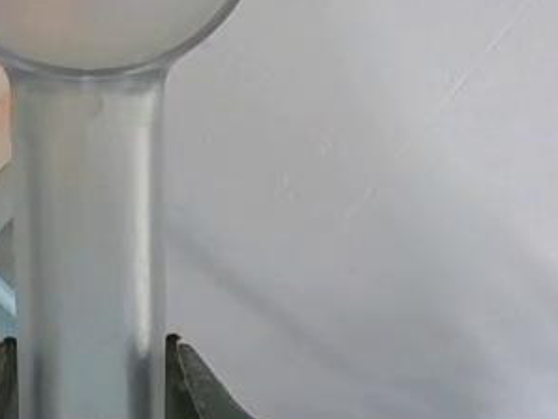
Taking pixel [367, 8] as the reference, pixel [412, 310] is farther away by 102 mm.
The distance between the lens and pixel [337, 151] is 706 mm.
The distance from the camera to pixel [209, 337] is 842 mm.
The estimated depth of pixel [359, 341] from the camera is 783 mm.
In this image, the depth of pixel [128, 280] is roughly 134 mm.
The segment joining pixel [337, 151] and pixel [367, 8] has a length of 119 mm.
